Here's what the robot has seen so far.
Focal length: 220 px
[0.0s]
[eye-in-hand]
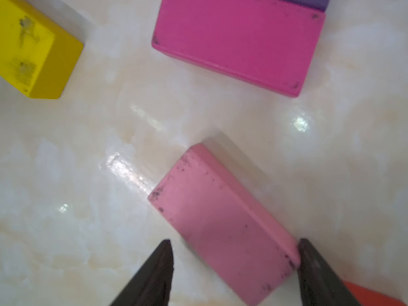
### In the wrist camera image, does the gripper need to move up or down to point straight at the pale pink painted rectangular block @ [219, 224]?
up

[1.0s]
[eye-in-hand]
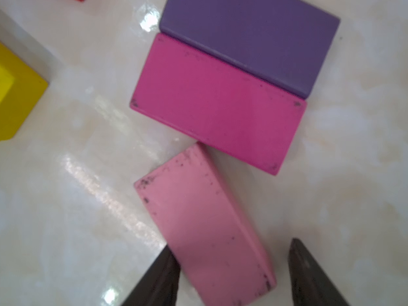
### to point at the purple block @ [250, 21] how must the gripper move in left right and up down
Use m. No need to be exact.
right: 0.01 m, up: 0.09 m

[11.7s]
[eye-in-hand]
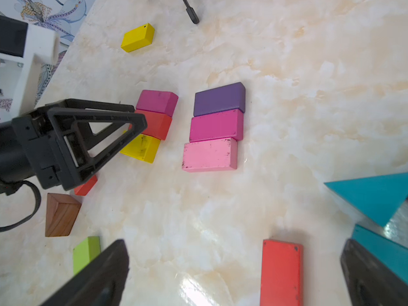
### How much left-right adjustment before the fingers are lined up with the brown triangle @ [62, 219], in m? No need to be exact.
left: 0.24 m

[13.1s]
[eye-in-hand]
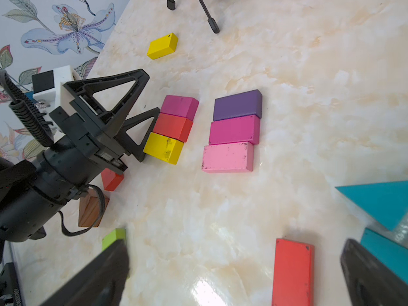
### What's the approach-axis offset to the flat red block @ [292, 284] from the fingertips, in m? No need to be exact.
0.04 m

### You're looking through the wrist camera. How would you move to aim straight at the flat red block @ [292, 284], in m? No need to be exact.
right: 0.04 m, down: 0.09 m

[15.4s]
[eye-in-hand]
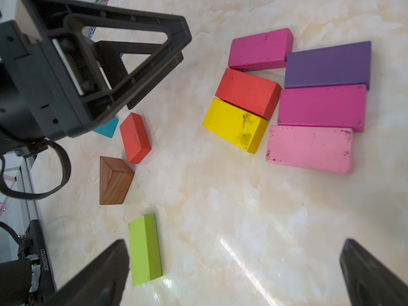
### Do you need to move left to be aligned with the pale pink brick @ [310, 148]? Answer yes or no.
no

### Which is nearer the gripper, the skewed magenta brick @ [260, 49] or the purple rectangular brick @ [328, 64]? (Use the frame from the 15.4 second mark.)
the purple rectangular brick

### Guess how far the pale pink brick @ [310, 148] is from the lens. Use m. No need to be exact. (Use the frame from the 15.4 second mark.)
0.16 m

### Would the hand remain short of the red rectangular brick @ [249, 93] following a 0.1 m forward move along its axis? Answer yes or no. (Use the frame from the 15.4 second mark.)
yes

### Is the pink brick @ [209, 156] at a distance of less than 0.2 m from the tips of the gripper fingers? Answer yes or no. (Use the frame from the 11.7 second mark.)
yes

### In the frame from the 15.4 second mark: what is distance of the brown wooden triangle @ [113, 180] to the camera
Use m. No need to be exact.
0.27 m

